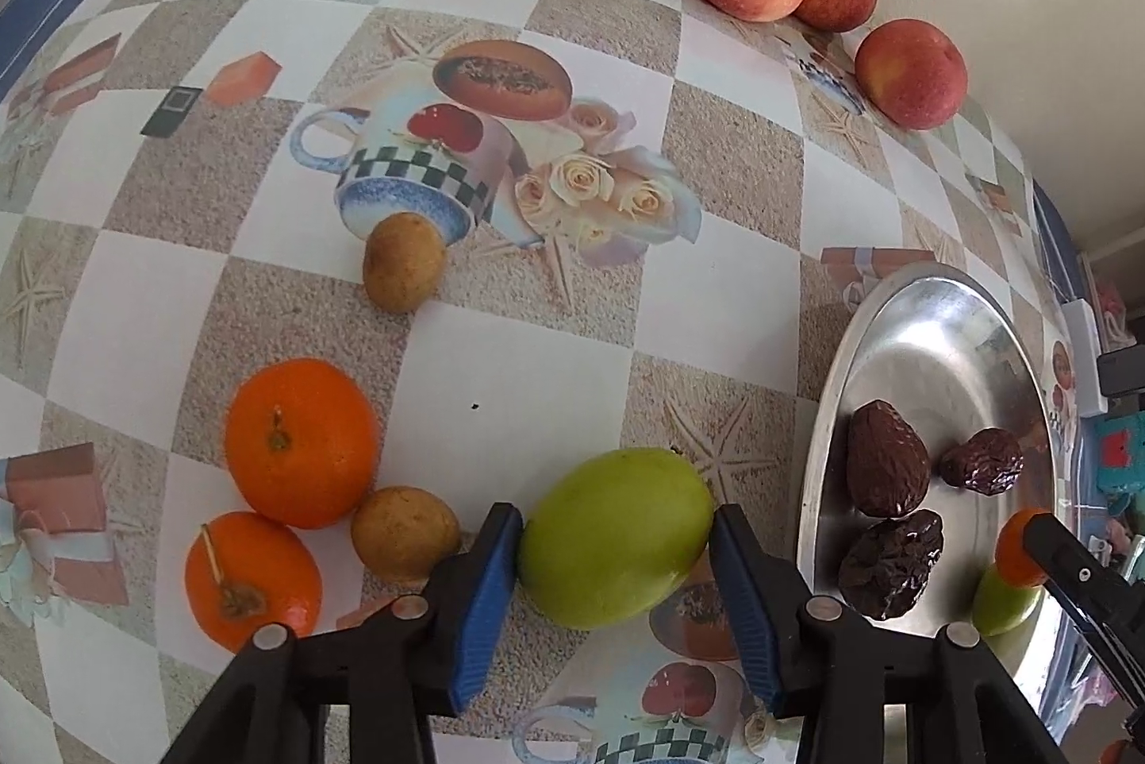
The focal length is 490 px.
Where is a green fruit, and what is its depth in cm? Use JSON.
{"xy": [616, 534], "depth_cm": 10.5}
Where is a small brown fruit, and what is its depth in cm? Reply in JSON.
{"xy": [405, 255], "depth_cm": 11.2}
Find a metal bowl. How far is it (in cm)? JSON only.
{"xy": [925, 345], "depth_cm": 20.1}
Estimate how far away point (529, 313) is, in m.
0.142
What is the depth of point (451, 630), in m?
0.074
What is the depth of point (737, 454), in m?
0.158
